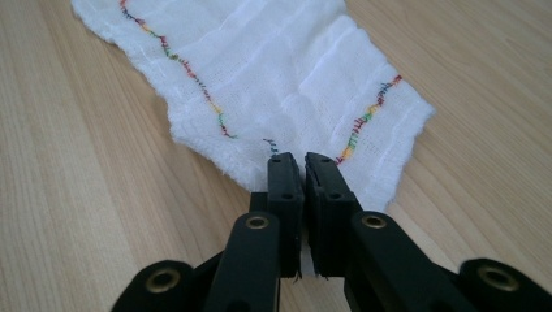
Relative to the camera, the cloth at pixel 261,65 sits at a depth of 19.5 centimetres.
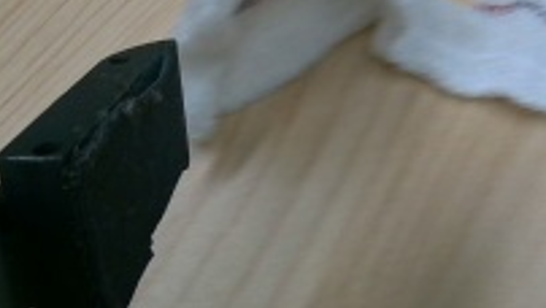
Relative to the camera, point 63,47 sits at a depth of 18.0 centimetres.
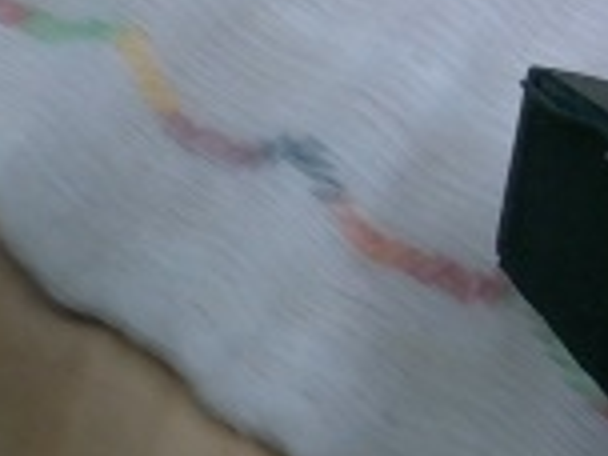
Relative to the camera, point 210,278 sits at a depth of 13.1 centimetres.
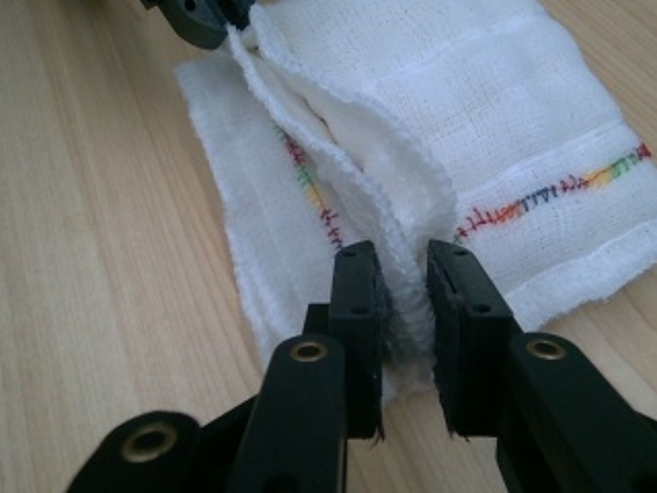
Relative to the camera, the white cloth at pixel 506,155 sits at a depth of 11.4 centimetres.
